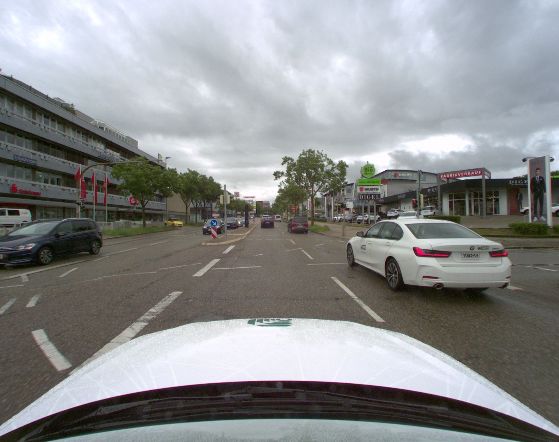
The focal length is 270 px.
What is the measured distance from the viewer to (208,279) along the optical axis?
6.64m

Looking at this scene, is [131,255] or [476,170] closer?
[131,255]

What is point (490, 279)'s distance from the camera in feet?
14.1

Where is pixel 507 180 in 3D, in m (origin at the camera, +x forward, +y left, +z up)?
(34.11, -27.28, 4.87)

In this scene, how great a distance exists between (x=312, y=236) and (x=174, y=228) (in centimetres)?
2533

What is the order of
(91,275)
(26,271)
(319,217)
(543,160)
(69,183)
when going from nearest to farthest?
1. (91,275)
2. (26,271)
3. (543,160)
4. (69,183)
5. (319,217)

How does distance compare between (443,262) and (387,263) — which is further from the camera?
(387,263)

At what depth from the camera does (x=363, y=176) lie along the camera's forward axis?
37.1m

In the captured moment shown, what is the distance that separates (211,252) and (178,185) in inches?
1085

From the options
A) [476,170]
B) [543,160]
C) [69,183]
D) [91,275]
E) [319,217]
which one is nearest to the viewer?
[91,275]

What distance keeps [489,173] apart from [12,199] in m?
55.7

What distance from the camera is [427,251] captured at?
15.3ft

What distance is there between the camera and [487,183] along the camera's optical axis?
34015mm

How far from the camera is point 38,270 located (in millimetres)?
8148

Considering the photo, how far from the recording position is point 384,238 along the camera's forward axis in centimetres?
632

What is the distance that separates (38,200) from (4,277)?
3608cm

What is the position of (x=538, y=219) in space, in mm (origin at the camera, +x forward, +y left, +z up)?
(21356, -19253, 134)

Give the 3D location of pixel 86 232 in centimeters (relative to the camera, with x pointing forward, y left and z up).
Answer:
(1138, 840, -50)

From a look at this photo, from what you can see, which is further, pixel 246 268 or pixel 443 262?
pixel 246 268

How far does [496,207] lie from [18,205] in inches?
2577

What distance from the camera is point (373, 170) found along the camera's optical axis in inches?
1446

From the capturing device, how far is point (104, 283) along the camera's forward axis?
6.18 m

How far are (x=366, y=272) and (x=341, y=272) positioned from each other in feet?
2.19
